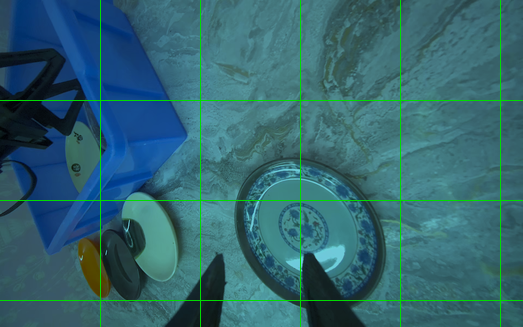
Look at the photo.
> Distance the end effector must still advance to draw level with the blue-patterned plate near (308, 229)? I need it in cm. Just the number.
8.4
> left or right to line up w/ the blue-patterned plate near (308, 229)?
right
